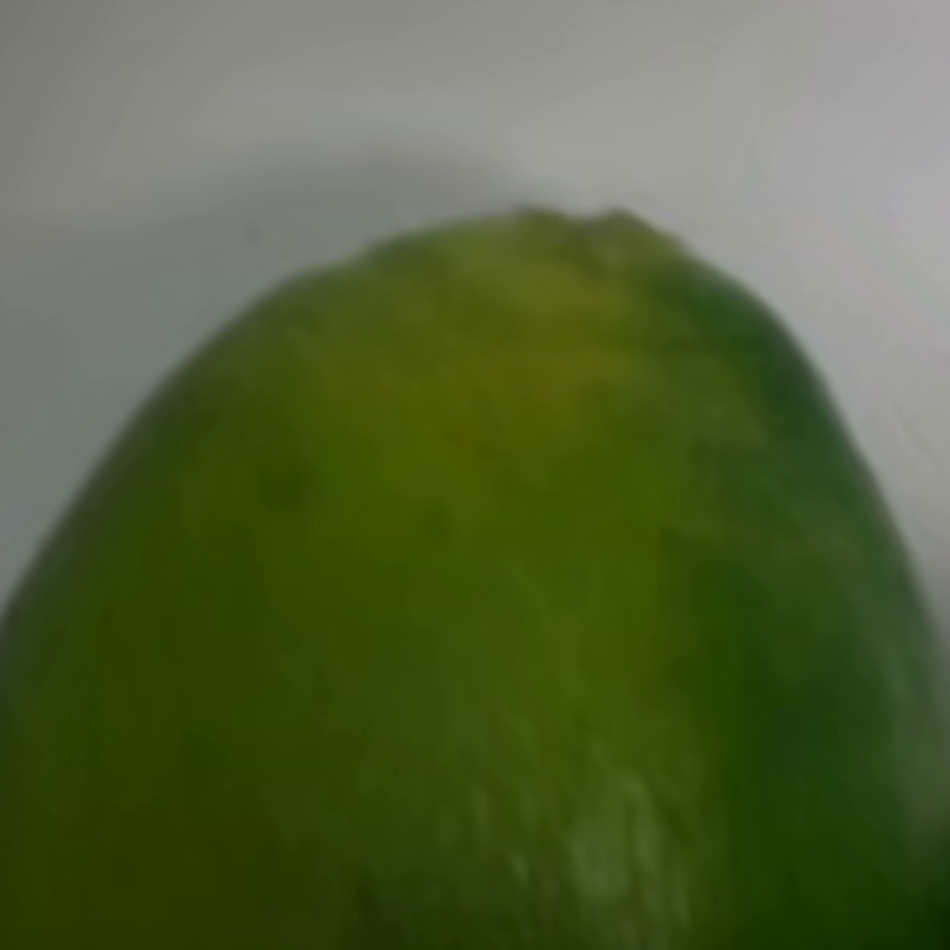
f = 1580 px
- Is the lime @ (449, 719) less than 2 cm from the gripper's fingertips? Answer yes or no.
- No.
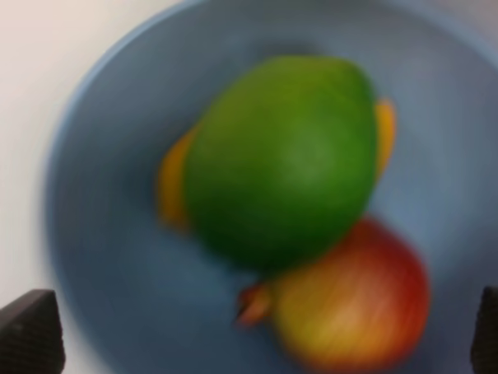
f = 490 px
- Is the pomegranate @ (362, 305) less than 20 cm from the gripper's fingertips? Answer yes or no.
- Yes.
